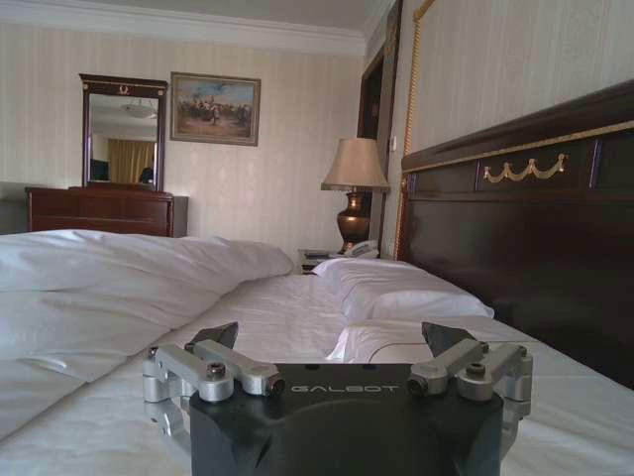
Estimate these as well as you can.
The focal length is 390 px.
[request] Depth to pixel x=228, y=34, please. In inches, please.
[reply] 138.4
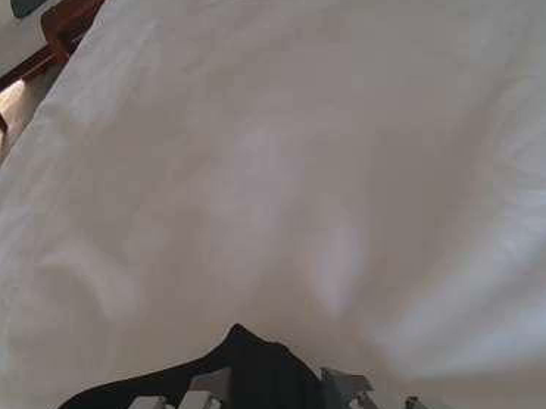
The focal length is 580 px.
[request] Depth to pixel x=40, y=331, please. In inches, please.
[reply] 14.1
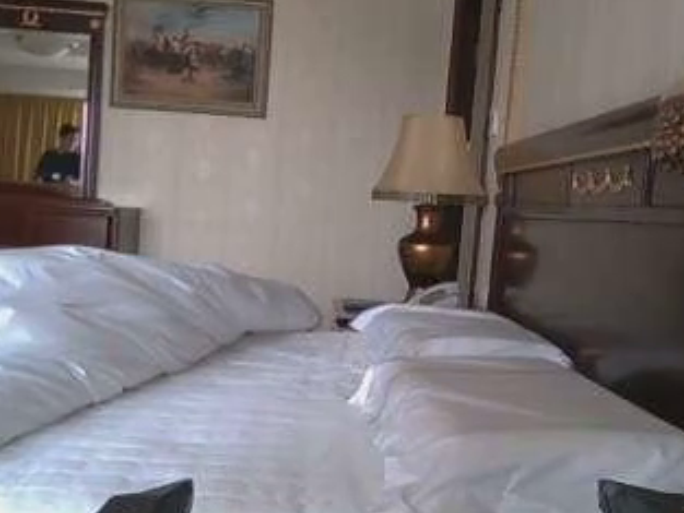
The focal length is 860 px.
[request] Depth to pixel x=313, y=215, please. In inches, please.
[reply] 179.3
